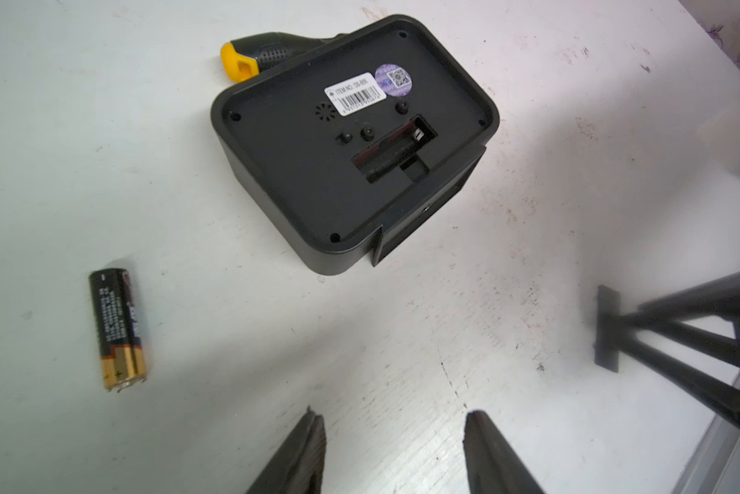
Is the alarm at (353, 142) further left than the gripper is?
A: Yes B: No
A

Is the screwdriver at (254, 56) right of the gripper or left of it?
A: right B: left
B

Approach-axis distance from fingertips to the screwdriver at (254, 56), please.
A: 4 inches B: 6 inches C: 2 inches D: 9 inches
B

Where does the battery at (118, 327) sit laterally compared with the fingertips?
A: 5 inches to the left B: 5 inches to the right
A

distance from camera to the battery at (118, 327)?
A: 5 inches B: 8 inches
A

